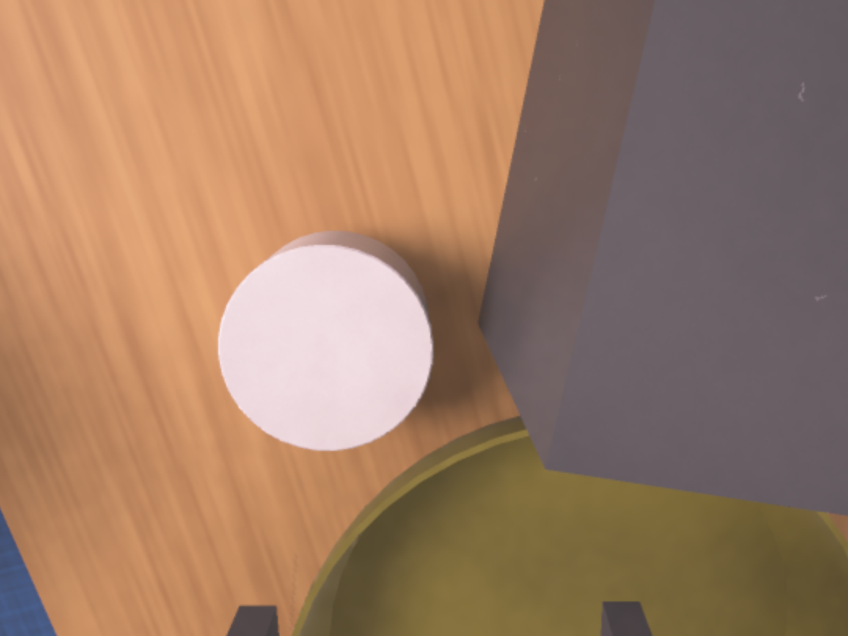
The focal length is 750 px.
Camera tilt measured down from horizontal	77 degrees
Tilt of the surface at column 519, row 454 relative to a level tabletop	0 degrees
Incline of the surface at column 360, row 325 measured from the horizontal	0 degrees
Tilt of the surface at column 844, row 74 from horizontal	0 degrees
